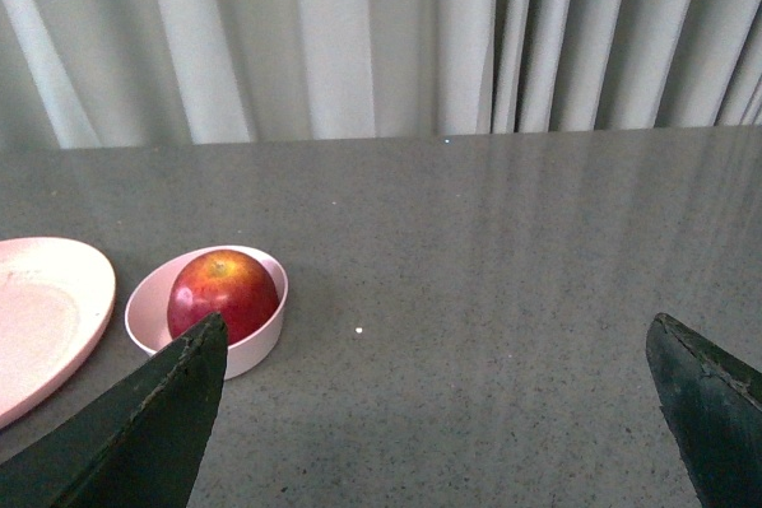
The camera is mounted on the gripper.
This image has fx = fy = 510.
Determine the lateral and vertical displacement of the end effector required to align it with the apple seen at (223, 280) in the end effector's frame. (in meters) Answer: Left 0.130 meters / down 0.150 meters
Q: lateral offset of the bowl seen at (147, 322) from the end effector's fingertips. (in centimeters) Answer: Left 19.6 centimeters
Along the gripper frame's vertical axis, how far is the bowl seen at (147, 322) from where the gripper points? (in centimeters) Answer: Down 19.2 centimeters
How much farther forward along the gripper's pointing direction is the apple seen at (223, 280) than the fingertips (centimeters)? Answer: About 20.9 centimeters
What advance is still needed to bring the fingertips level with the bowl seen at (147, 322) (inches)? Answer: About 8.3 inches
